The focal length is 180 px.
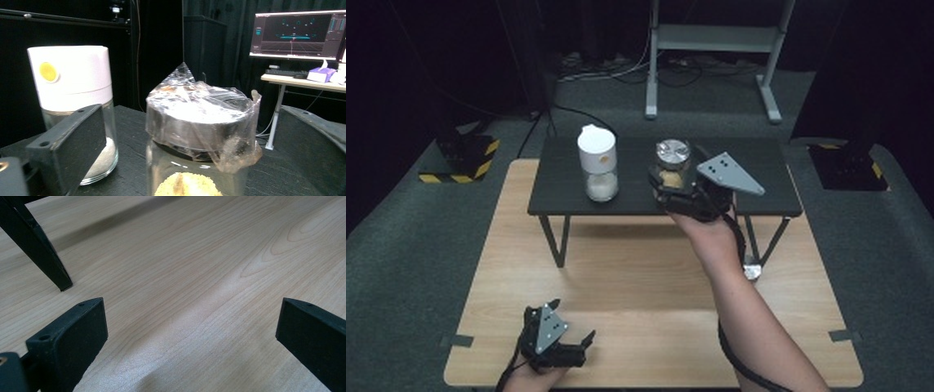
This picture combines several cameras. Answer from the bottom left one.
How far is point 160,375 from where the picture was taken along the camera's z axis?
113mm

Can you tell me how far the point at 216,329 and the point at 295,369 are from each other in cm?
5.2

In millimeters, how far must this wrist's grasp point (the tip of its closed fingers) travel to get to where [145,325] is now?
44

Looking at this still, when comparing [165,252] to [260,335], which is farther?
[165,252]

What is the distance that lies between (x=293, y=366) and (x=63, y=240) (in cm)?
29.4

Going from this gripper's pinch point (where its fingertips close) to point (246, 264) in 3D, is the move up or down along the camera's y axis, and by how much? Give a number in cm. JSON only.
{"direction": "up", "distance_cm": 3.5}

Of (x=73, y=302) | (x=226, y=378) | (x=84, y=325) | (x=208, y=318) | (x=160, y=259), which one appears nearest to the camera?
(x=84, y=325)

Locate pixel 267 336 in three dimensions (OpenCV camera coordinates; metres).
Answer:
(0.064, 0.029, 0.120)

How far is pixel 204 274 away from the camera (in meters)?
0.17

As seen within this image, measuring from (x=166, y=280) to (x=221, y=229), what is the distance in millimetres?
103

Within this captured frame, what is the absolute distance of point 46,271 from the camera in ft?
0.52

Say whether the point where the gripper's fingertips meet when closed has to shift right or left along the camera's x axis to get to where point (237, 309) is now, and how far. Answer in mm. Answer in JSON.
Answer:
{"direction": "right", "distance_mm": 41}

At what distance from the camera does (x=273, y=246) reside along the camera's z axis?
7.13 inches

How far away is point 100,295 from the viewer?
6.59 inches

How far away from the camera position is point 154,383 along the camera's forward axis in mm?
110

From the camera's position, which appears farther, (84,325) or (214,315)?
(214,315)

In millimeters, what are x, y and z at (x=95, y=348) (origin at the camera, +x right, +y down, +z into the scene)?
(-37, 26, 84)

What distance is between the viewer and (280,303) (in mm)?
136

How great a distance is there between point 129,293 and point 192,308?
0.199 ft

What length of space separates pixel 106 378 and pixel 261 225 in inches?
8.73

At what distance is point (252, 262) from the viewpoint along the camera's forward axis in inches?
6.66

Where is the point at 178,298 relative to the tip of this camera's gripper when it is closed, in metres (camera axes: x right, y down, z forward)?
(-0.005, -0.004, 0.039)

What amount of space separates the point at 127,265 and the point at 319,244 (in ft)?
0.64

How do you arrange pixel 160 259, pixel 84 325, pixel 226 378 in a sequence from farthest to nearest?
1. pixel 160 259
2. pixel 226 378
3. pixel 84 325

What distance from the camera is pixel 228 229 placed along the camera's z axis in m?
0.21

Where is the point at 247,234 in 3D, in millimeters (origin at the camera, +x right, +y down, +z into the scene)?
(85, -69, 201)

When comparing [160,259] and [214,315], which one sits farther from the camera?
[160,259]
